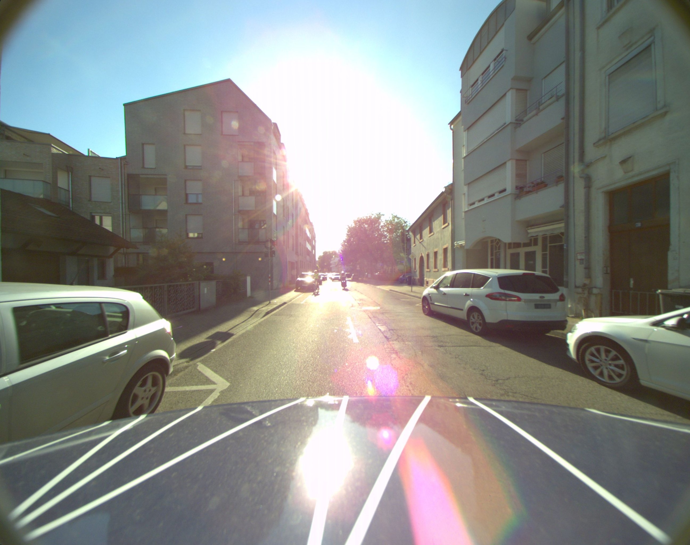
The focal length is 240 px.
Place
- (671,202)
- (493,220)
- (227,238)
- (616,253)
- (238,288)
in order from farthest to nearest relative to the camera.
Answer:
1. (227,238)
2. (238,288)
3. (493,220)
4. (616,253)
5. (671,202)

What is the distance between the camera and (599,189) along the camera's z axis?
6590 mm

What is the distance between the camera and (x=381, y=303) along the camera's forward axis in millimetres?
12325

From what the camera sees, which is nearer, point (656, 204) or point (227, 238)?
point (656, 204)

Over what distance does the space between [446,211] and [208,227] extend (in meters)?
18.7

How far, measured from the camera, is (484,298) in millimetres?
5598

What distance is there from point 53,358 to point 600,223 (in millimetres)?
10744

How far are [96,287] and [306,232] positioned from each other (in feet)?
120

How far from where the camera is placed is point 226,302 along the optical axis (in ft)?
37.9

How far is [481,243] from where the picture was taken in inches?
578

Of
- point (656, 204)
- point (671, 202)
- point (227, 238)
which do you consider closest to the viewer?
point (671, 202)

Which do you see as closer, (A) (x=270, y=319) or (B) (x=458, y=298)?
(B) (x=458, y=298)

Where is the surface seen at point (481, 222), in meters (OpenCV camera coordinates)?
(6.17, -2.40, 11.06)

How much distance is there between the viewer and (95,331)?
224 centimetres

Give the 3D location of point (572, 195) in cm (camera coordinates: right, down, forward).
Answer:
(685, -242, 734)

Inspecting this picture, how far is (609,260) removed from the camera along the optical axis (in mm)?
6562

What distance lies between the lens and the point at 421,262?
2565cm

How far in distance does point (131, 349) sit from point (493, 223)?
39.1ft

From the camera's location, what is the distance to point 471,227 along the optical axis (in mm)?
11744

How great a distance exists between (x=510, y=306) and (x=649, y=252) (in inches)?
156

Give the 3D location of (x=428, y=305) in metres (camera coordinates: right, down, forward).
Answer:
(2.87, 1.07, 8.46)

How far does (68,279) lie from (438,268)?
21.2 m

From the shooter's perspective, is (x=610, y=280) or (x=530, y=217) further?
(x=530, y=217)
